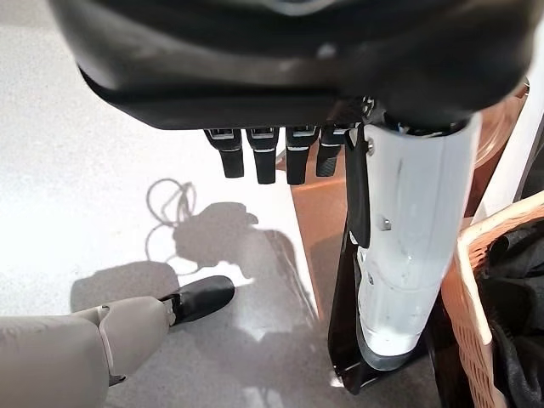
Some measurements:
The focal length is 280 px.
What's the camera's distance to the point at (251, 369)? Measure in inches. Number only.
19.2
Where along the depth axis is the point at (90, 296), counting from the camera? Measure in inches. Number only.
18.1
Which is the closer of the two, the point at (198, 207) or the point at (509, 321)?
point at (509, 321)
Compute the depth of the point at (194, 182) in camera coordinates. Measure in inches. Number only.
21.8
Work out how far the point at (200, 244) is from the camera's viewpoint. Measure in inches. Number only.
20.6
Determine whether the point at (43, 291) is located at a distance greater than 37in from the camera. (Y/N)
N
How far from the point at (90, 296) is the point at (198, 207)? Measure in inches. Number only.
9.0
